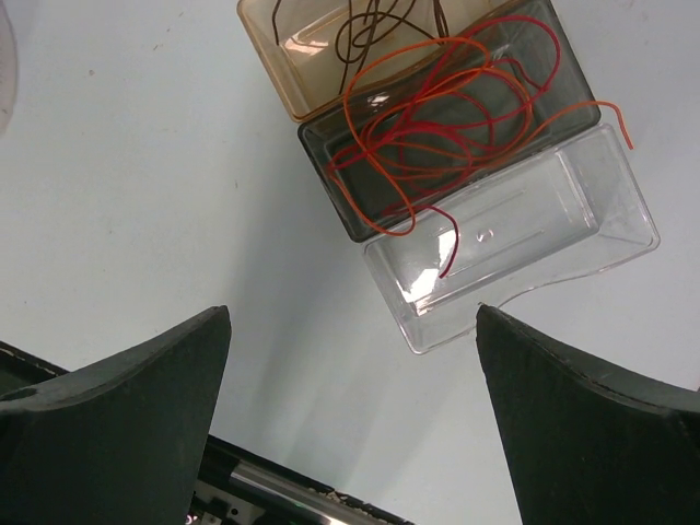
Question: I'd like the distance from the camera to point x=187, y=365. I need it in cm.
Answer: 11.2 cm

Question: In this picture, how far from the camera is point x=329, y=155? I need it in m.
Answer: 0.269 m

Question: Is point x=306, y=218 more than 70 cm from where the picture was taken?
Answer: no

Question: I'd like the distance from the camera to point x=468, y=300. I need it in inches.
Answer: 12.9 in

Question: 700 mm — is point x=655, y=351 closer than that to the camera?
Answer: yes

